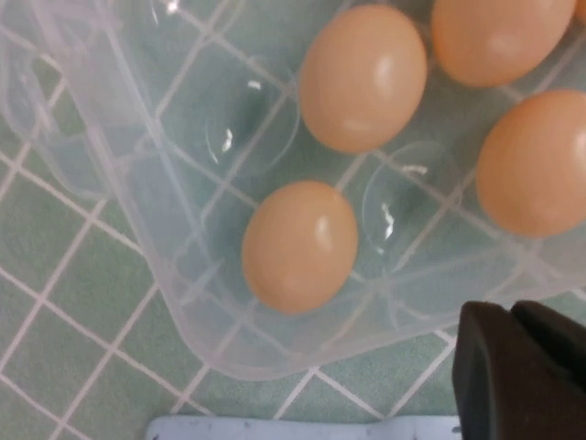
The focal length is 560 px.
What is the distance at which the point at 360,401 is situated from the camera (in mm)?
250

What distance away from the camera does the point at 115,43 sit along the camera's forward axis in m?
0.226

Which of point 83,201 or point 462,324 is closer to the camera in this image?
point 462,324

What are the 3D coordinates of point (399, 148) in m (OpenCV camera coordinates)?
(0.042, -0.031, 0.222)

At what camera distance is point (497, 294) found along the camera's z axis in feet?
0.761

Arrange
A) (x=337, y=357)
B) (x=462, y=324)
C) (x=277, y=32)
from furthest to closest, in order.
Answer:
(x=337, y=357) → (x=277, y=32) → (x=462, y=324)

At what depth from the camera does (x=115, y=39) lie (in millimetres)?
226

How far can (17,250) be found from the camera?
0.846ft

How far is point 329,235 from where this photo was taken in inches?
7.55

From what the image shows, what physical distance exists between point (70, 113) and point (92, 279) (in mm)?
74

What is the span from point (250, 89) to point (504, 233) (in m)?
0.118

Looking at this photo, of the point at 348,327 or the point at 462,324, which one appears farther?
the point at 348,327

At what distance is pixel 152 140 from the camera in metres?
0.233

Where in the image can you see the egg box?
(111, 102)

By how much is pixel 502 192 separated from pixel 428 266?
5.4 cm

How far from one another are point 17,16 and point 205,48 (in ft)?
0.263

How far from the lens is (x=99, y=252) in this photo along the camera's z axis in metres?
0.253

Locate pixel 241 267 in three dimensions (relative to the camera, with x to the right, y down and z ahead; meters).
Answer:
(-0.023, 0.018, 0.242)
